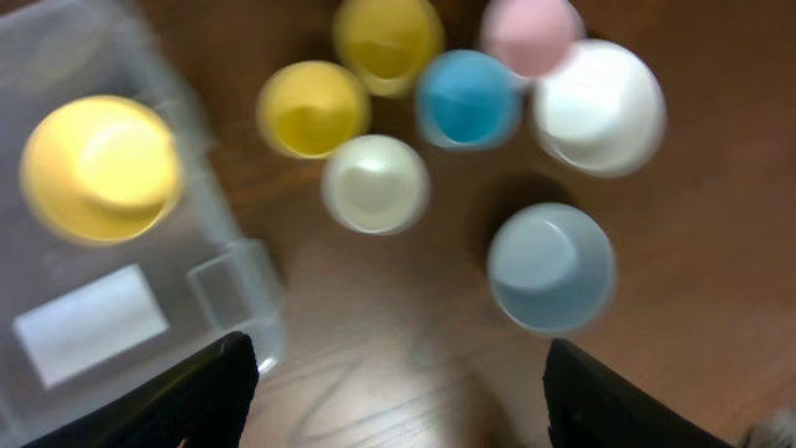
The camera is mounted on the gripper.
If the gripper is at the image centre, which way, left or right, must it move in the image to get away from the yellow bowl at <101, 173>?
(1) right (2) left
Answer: 1
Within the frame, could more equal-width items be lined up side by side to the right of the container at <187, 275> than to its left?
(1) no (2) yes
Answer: 2
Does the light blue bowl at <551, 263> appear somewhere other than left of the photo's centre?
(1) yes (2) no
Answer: 1
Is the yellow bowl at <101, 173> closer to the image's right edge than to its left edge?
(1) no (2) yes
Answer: 1
